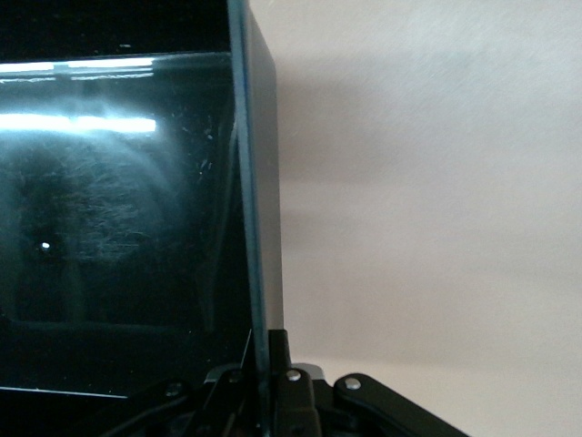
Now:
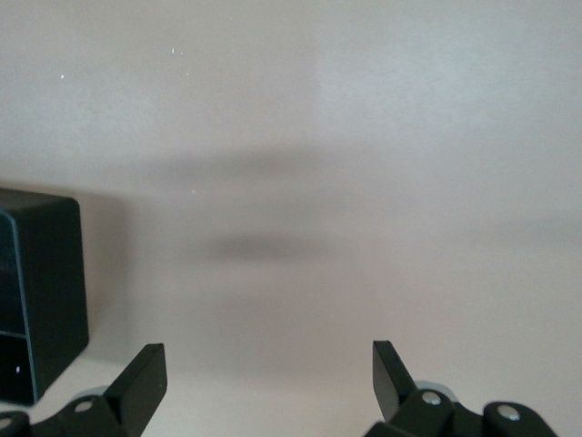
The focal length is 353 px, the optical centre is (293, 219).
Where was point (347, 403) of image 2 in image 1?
out of view
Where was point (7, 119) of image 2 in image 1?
out of view
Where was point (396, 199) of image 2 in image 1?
[547, 237]
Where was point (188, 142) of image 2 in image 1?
hidden
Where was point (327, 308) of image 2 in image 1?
[409, 358]
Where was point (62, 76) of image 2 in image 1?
out of view
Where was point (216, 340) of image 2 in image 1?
hidden
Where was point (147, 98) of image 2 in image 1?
hidden
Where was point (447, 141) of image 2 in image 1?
out of view
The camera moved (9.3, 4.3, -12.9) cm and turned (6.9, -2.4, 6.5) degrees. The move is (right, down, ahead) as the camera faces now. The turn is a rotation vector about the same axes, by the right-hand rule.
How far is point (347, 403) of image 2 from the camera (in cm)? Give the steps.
In image 1: out of view, so can't triangulate
Depth ≈ 46.1 cm
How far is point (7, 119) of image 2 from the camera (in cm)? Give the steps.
In image 1: out of view, so can't triangulate
Depth ≈ 42.0 cm
